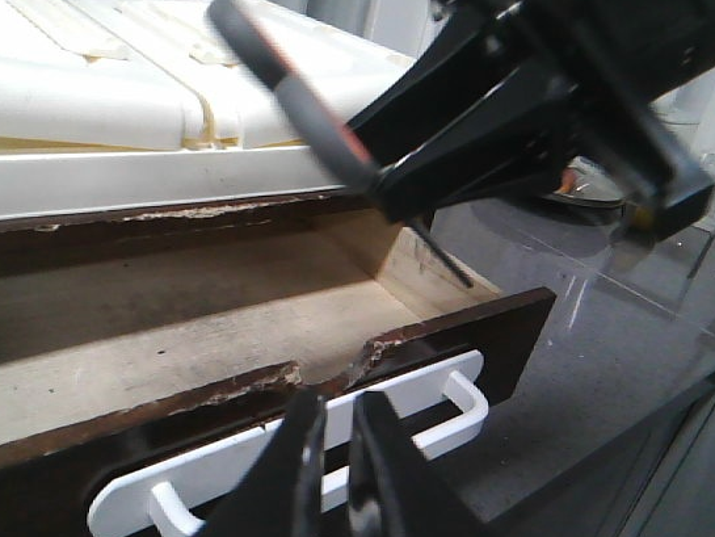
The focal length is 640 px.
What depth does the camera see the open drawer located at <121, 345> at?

Close to 34.0 centimetres.

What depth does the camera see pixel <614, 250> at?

Close to 97.4 centimetres.

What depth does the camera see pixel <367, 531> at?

Close to 8.6 centimetres.

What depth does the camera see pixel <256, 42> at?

Close to 17.8 centimetres.

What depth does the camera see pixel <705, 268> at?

Close to 98.6 centimetres.

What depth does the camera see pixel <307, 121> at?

Close to 18.3 centimetres.

